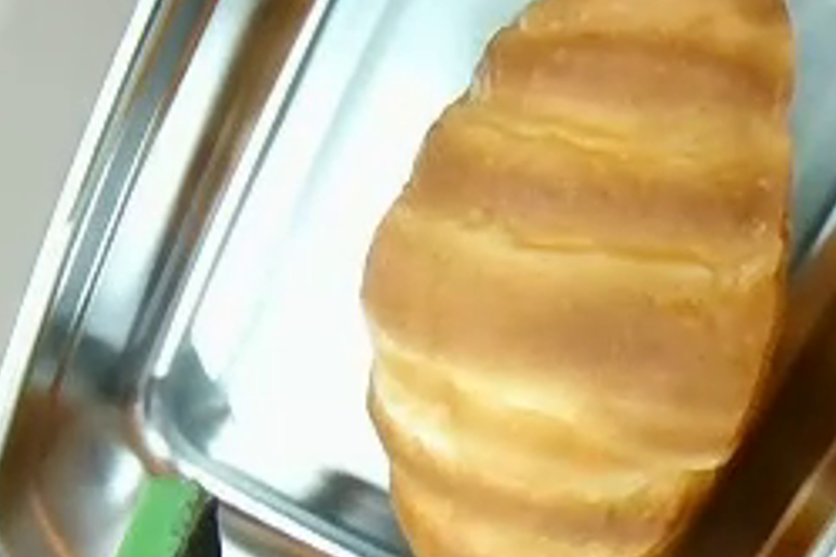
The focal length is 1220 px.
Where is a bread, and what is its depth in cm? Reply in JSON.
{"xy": [592, 266], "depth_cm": 17.8}
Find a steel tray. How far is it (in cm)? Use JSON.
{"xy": [354, 8], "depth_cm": 21.1}
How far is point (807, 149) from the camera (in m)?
0.211
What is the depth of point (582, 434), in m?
0.181
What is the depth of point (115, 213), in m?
0.183
